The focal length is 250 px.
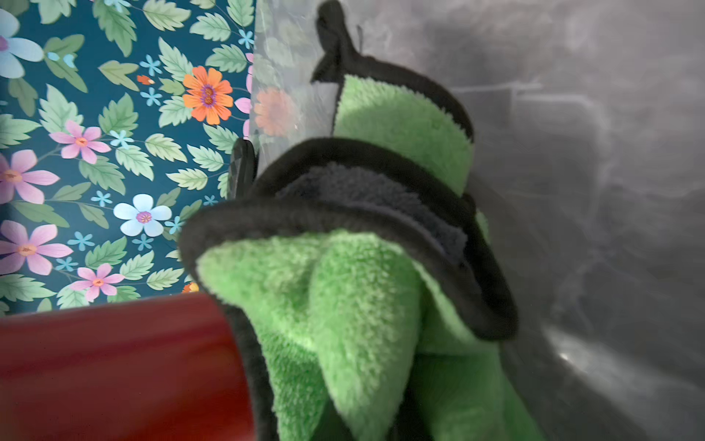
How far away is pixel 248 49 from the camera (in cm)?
53.4

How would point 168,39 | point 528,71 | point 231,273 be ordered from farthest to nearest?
1. point 168,39
2. point 528,71
3. point 231,273

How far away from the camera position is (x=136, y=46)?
1.464 feet

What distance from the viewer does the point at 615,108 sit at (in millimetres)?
65

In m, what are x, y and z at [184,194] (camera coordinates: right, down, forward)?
(-0.400, -0.041, 0.549)

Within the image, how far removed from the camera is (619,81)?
64 millimetres

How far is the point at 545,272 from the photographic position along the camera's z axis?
77 mm

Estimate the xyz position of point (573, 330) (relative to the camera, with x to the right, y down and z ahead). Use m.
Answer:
(0.061, 0.031, 0.072)

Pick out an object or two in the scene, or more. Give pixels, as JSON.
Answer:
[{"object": "thermos", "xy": [114, 366]}]

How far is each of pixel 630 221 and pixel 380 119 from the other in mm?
69

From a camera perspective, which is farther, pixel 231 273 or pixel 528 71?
pixel 528 71

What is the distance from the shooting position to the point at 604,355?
0.216ft

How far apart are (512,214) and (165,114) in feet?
2.082

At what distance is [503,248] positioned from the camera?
0.088 metres

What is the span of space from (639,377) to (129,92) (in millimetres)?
688

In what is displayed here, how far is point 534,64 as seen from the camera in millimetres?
81

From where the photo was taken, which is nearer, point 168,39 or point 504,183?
point 504,183
